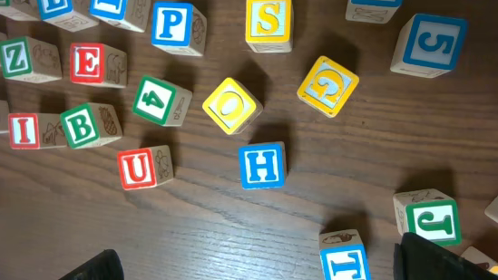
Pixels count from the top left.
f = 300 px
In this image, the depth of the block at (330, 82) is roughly 19 cm.
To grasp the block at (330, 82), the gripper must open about 3 cm.
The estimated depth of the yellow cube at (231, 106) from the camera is 21 cm.
